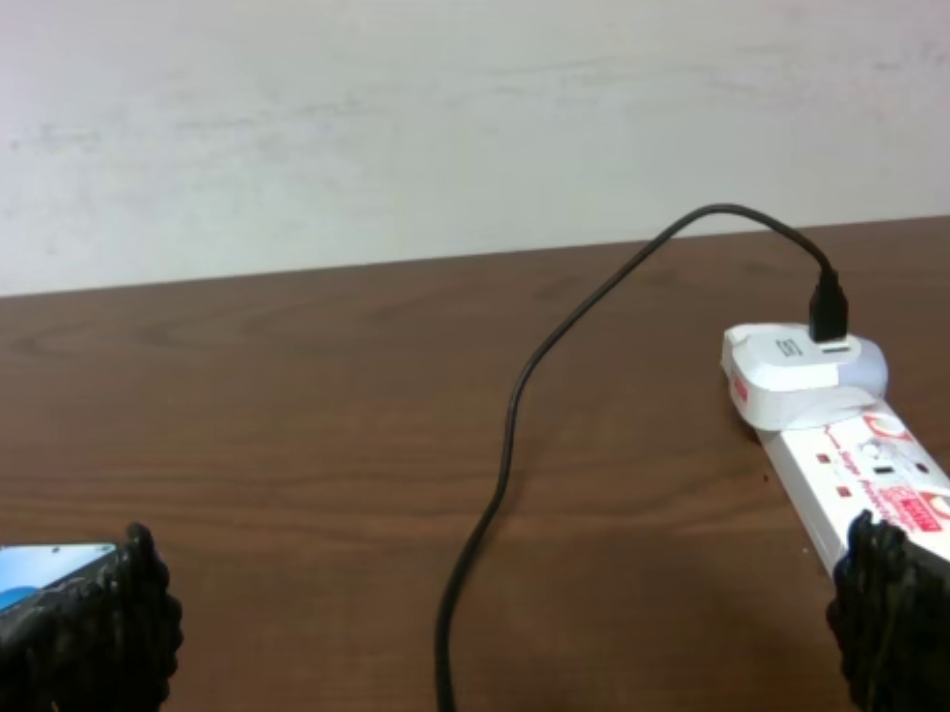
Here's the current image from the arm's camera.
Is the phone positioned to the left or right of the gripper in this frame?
Left.
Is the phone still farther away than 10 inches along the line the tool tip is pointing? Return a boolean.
False
